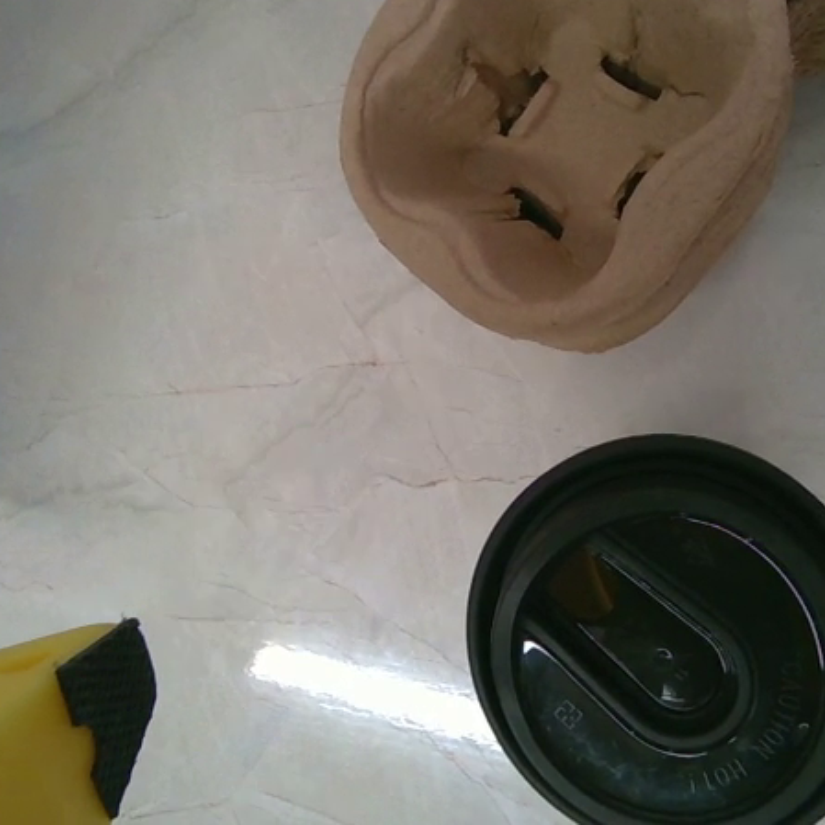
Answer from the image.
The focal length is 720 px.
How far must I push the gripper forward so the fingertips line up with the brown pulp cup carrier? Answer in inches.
approximately 6 in
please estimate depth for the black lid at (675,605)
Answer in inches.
approximately 6 in
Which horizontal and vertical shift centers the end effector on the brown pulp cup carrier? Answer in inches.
1 in right / 2 in up
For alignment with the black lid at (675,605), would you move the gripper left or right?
right
